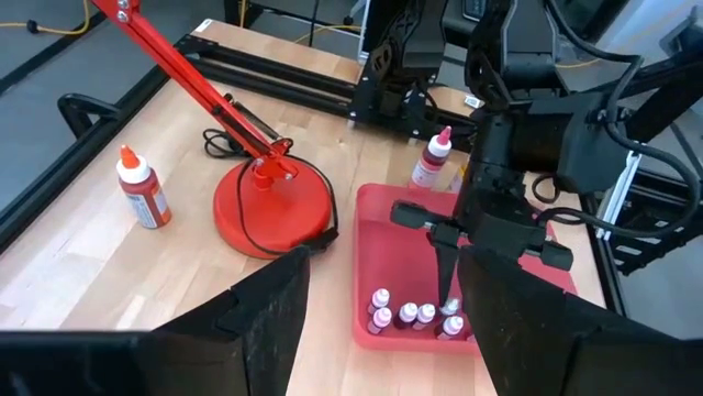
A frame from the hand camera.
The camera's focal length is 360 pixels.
Input: In the approach direction, what's the distance between the fingertips and the small bottle seen at (x=140, y=185)? No need to be exact.
Output: about 25 cm
Input: Side offset from my fingertips to the small bottle seen at (x=140, y=185)? No need to be exact.
Output: left 23 cm
